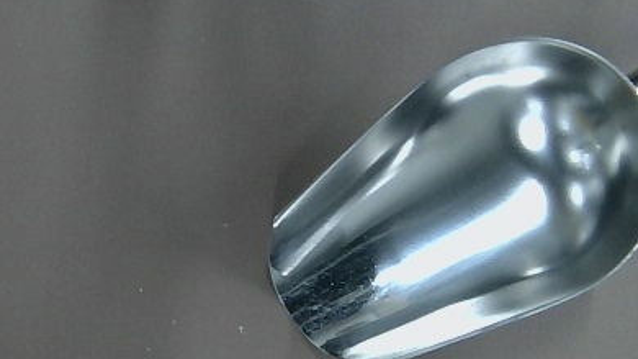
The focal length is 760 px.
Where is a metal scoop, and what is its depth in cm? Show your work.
Location: (462, 200)
Edges: (489, 48), (578, 293)
Size in pixels = sqrt((578 - 489)**2 + (293 - 48)**2) = 261 px
Actual size ~ 9.5 cm
Distance = focal length * actual size / size in pixels = 760 * 9.5 / 261 = 27.7 cm
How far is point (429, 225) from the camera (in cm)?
29.0
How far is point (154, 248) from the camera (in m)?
0.307
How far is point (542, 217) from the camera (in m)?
0.288
